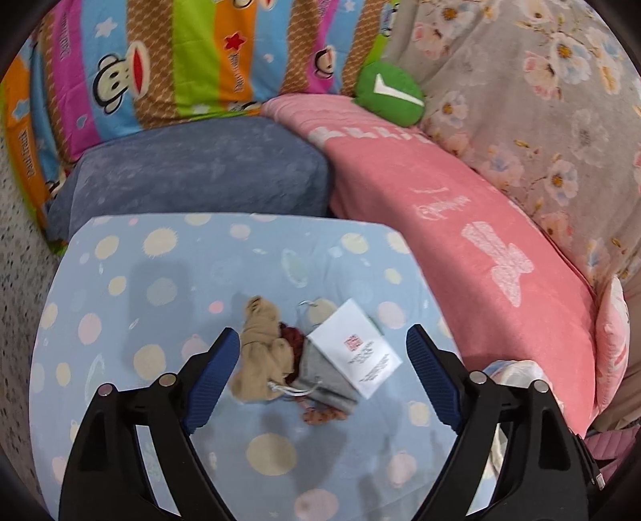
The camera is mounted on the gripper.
In this image, which is closer: the spot at (x=236, y=429) or the spot at (x=472, y=234)?
The nearer one is the spot at (x=236, y=429).
How far into the scene is the spot at (x=133, y=152), counting from the camera?
The depth is 19.2 in.
is the spot at (x=300, y=247) nearer to camera compared to the spot at (x=291, y=432)
Reply YES or NO.
NO
Which one's nearer, the spot at (x=275, y=128) or the spot at (x=400, y=345)?
Looks like the spot at (x=400, y=345).
What distance is there between the spot at (x=291, y=432) and the spot at (x=275, y=128)?
About 32.9 in apart.
